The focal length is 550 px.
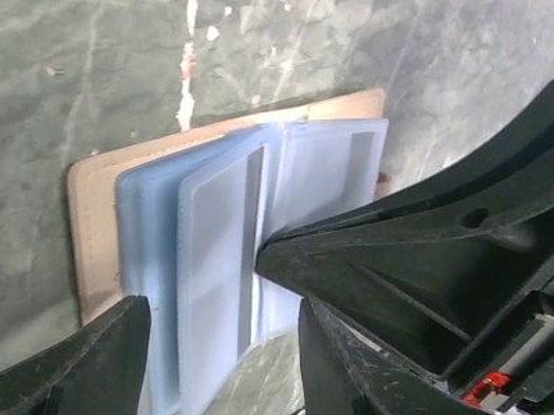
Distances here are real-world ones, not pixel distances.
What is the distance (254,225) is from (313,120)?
0.05 metres

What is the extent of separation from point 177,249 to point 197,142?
3.4cm

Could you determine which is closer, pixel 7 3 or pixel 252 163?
pixel 7 3

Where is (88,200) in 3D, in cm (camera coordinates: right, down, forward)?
(-5.1, -0.2, 14.5)

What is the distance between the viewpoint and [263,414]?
27.0cm

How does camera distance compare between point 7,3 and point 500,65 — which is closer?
point 7,3

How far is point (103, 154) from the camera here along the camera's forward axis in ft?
0.48

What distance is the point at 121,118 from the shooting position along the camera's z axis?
14.9 cm

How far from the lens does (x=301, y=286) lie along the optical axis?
0.20 meters

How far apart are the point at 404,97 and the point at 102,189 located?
0.18 m

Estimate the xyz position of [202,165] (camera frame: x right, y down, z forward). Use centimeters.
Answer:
(-2.3, -1.2, 16.5)

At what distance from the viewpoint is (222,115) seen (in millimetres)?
181

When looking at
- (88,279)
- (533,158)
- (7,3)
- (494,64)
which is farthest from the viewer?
(494,64)

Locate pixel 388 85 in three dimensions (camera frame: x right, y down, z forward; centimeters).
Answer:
(5.2, -5.7, 26.3)

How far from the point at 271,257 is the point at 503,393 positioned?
3.61 inches

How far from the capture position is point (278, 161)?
0.647 ft

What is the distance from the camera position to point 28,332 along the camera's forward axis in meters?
0.14

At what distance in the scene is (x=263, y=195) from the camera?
19.5 centimetres

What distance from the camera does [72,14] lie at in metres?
0.13

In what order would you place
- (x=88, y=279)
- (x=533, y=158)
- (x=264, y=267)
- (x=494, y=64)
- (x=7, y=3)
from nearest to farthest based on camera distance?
(x=7, y=3) < (x=88, y=279) < (x=533, y=158) < (x=264, y=267) < (x=494, y=64)

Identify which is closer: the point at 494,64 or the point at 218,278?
the point at 218,278

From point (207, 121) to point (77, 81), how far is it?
0.163ft

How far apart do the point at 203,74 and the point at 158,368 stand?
0.10 metres
